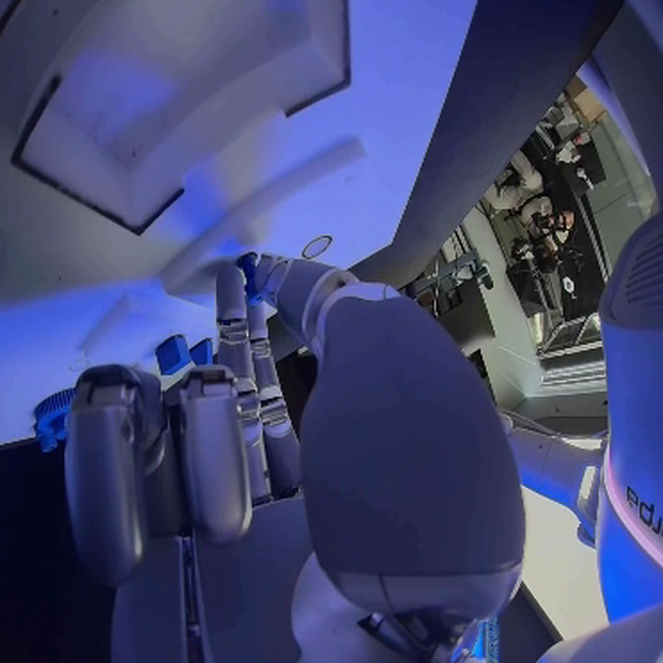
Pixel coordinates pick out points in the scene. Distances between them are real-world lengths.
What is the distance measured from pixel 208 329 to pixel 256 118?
6.15 inches

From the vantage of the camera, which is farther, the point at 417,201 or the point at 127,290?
the point at 417,201

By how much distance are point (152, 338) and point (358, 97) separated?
16.0 cm

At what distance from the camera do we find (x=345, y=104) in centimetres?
7.8

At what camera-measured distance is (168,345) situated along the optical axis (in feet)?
0.472

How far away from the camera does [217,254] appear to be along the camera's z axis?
0.108m

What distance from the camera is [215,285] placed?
5.17 inches

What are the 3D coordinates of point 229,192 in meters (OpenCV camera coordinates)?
(-0.040, -0.045, 0.085)

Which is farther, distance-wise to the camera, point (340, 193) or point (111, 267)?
point (340, 193)

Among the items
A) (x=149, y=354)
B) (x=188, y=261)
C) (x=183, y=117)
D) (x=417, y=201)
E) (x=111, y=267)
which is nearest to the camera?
(x=183, y=117)

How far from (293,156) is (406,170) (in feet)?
0.295

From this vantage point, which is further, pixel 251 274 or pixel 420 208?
pixel 420 208

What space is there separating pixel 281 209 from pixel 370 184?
2.42 inches

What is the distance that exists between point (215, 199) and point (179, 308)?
71mm

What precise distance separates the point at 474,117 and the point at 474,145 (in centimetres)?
4.0

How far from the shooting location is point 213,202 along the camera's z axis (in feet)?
0.279

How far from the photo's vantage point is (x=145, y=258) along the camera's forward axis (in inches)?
3.30

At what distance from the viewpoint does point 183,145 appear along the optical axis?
0.044 metres

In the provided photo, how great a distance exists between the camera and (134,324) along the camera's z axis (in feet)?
0.364

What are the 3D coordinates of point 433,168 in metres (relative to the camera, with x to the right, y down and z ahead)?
(0.078, -0.100, 0.162)

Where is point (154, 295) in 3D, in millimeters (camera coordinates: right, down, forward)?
(-93, -17, 106)

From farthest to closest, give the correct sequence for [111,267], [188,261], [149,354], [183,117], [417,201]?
[417,201], [149,354], [188,261], [111,267], [183,117]

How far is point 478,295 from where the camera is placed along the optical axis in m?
1.346
